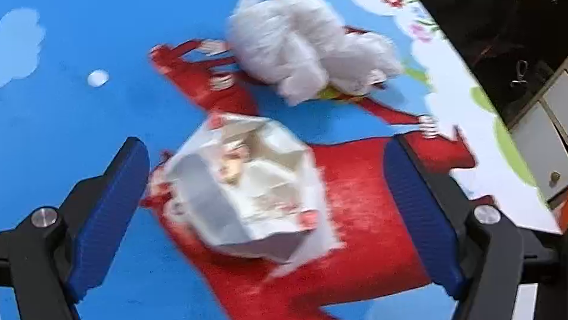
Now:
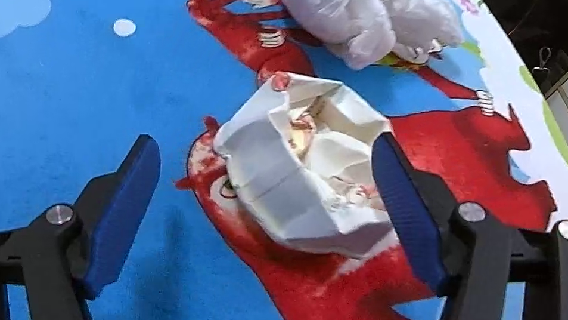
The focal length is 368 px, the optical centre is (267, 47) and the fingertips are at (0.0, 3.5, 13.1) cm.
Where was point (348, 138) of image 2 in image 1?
[273, 165]
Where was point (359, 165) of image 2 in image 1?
[282, 186]
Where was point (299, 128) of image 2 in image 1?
[233, 158]
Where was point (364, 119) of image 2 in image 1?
[286, 150]
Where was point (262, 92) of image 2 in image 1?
[202, 130]
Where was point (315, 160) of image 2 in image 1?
[245, 184]
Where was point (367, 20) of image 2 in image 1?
[296, 64]
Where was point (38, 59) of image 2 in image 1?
[28, 106]
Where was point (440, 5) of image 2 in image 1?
[375, 42]
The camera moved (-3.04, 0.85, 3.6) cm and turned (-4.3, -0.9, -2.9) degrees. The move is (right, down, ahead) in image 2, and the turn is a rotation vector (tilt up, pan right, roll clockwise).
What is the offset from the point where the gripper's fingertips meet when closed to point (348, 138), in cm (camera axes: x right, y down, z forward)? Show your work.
Same point in image 1: (273, 165)
Lens distortion: small
Corrected for the turn = (273, 165) rotated by (4.3, 0.9, 2.9) degrees = (273, 136)
Disparity in x = 273 − 348 = -75 px
Pixels from centre = 273 − 267 = 6 px
Depth = (focal length × move right − pixels from centre × move ahead) ÷ disparity = (368 × (-3.04) − 6 × 3.6) ÷ (-75) = (-1118.72 − 21.6) ÷ (-75) = -1140.32 ÷ (-75) = 15.2 cm
Right of the camera ≈ 3.5 cm
Down from the camera ≈ 3.9 cm
From the fingertips = (right, down, depth) − fingertips = (3.5, 3.9, 15.2) − (0.0, 3.5, 13.1) = (3.5, 0.4, 2.1) cm
Between the fingers? no
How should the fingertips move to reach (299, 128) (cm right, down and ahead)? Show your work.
Same point in image 1: (233, 158)
Lens distortion: small
Corrected for the turn = (233, 158) rotated by (4.3, 0.9, 2.9) degrees = (235, 127)
Disparity in x = 235 − 299 = -64 px
Pixels from centre = 235 − 267 = -32 px
Depth = (focal length × move right − pixels from centre × move ahead) ÷ disparity = (368 × (-3.04) − (-32) × 3.6) ÷ (-64) = (-1118.72 − (-115.2)) ÷ (-64) = -1003.52 ÷ (-64) = 15.7 cm
Right of the camera = (x − centre x) × depth ÷ focal length = (299 − 267) × 15.7 ÷ 368 = 1.4 cm
Down from the camera = (y − centre y) × depth ÷ focal length = (128 − 47) × 15.7 ÷ 368 = 3.5 cm
From the fingertips = (right, down, depth) − fingertips = (1.4, 3.5, 15.7) − (0.0, 3.5, 13.1) = (1.4, 0.0, 2.6) cm
Between the fingers? no
